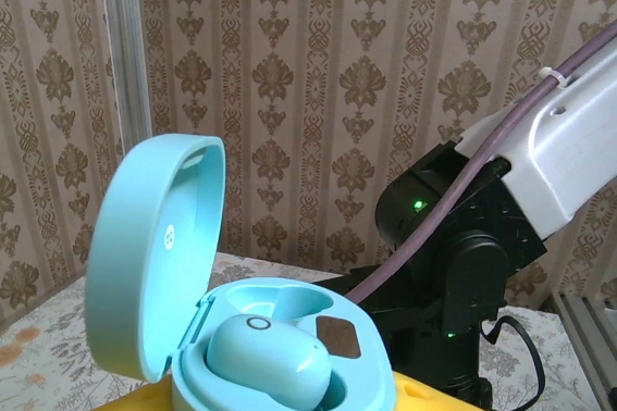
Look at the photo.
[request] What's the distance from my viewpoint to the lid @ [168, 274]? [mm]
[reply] ~88 millimeters
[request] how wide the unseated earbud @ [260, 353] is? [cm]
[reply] ~1.2 centimeters
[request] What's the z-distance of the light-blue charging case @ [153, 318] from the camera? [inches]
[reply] ~3.1 inches
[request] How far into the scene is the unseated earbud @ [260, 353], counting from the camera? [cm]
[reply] ~6.5 centimeters
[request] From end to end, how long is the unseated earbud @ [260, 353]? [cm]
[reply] ~2.0 centimeters
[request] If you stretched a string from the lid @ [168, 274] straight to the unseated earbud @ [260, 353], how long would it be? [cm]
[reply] ~3.2 centimeters
